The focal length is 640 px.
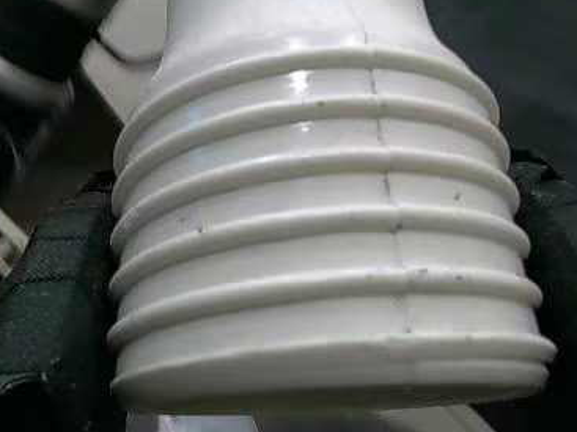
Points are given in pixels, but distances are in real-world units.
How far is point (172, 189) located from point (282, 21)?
0.023 m

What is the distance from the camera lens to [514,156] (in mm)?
96

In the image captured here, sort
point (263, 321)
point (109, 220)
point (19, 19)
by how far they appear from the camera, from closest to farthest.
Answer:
point (263, 321)
point (109, 220)
point (19, 19)

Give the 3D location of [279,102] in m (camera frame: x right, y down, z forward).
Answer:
(-0.001, -0.011, 0.063)

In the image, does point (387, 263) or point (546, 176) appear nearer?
point (387, 263)

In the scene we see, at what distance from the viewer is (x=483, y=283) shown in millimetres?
63

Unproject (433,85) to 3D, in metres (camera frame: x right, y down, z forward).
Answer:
(0.016, -0.015, 0.071)

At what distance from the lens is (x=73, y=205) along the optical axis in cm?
8.3

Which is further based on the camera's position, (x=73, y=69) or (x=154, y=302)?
(x=73, y=69)

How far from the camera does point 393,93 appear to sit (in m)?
0.067

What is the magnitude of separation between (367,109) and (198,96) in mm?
18

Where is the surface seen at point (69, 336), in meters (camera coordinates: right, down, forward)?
(-0.023, 0.012, 0.066)

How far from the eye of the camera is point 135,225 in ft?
0.229

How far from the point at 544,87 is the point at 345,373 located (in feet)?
1.140

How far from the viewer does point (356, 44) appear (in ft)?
0.218

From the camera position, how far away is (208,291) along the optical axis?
0.061m

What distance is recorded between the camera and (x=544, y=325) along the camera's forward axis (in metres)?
0.075

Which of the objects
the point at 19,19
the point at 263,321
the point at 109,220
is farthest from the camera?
the point at 19,19

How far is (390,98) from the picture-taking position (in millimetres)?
65
